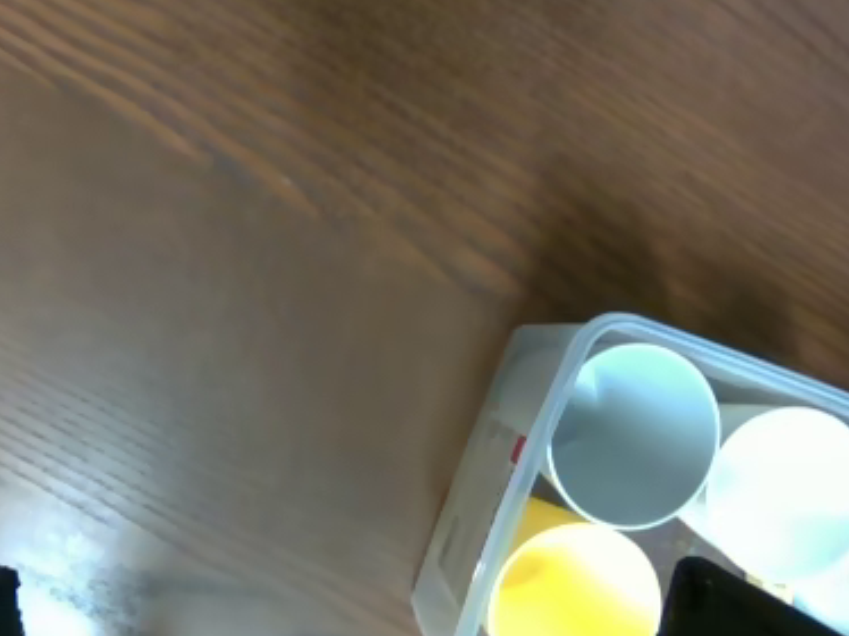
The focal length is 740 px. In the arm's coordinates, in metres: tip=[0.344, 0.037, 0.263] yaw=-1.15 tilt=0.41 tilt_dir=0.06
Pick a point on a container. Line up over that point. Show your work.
Container: pixel (471, 544)
Going straight down, the gripper lands at: (241, 366)
Gap right in the picture ≈ 0.096 m
Gap up in the picture ≈ -0.068 m
Picture right, in the arm's axes = (cos(yaw), sin(yaw)) = (cos(-1.15), sin(-1.15)) = (0.408, -0.913)
Picture up, in the arm's axes = (-sin(yaw), cos(yaw)) = (0.913, 0.408)
Move = gap right · picture right + gap up · picture up = 0.096 · (0.408, -0.913) + (-0.068) · (0.913, 0.408) = (-0.023, -0.115) m
Goal = tip + move = (0.344, 0.037) + (-0.023, -0.115) = (0.321, -0.078) m
Distance to move = √((-0.023)² + (-0.115)²) = 0.117 m
Lined up before moving (within 0.02 m)? 0.117 ≥ 0.02, so no
